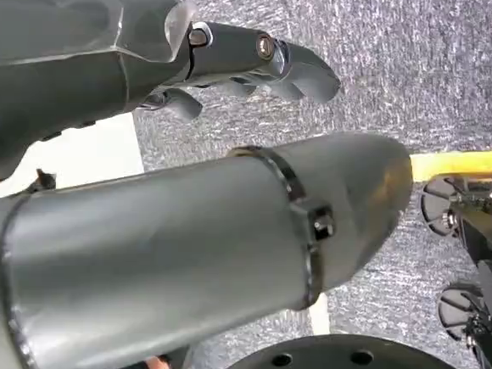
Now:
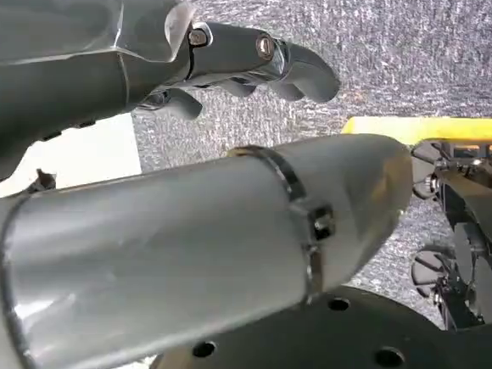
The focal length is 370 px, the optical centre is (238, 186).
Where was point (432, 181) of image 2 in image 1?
[449, 217]
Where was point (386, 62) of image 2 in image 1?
[389, 102]
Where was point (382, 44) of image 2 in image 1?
[384, 86]
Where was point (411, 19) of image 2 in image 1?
[410, 61]
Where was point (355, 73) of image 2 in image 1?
[360, 115]
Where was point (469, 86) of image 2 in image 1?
[475, 120]
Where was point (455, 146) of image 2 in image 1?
[468, 180]
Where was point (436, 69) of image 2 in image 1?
[440, 106]
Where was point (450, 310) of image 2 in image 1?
[486, 353]
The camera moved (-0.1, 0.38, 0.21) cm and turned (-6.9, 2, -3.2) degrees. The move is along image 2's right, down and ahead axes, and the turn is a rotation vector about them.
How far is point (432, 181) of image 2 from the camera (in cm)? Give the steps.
Same point in image 1: (449, 217)
Lens distortion: small
Corrected for the turn = (449, 217) rotated by (6.9, -2, 3.2) degrees = (431, 183)
Disparity in y = 183 - 181 = 2 px, too small to triangulate
Estimated depth ≈ 48.1 cm
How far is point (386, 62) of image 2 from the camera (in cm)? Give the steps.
Same point in image 1: (389, 102)
Lens distortion: small
Corrected for the turn = (389, 102) rotated by (6.9, -2, 3.2) degrees = (385, 64)
Disparity in y = 64 - 62 = 2 px, too small to triangulate
Estimated depth ≈ 54.8 cm
